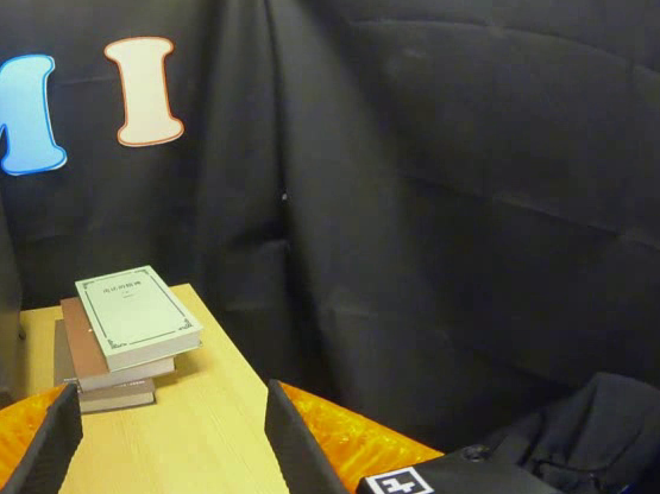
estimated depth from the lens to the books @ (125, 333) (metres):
0.518
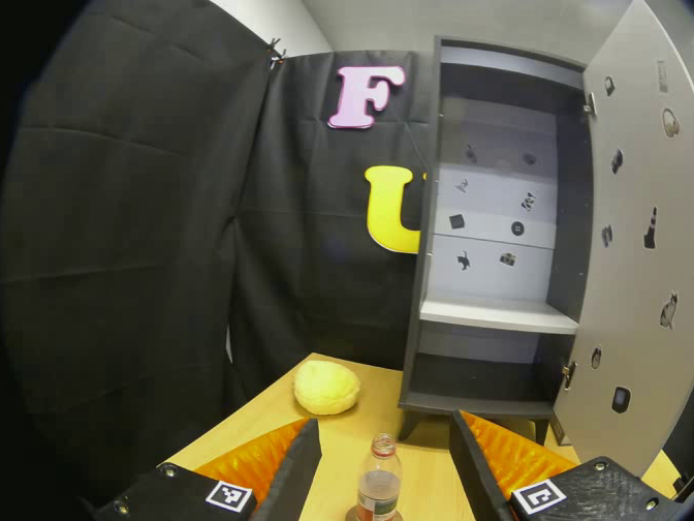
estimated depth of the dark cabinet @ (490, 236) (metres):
0.807
